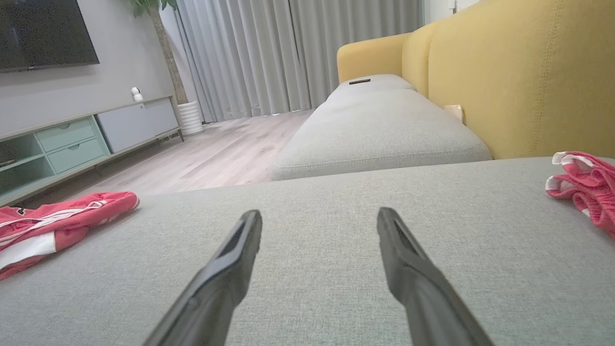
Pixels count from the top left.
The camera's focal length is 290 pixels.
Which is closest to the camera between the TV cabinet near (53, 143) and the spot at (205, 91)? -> the TV cabinet near (53, 143)
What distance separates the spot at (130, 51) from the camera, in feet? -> 10 ft
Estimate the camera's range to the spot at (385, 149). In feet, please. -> 2 ft
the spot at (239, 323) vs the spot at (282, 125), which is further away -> the spot at (282, 125)
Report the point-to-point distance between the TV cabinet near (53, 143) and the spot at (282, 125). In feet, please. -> 6 ft
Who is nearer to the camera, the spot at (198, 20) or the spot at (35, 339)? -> the spot at (35, 339)
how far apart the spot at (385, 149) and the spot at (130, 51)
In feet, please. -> 11 ft
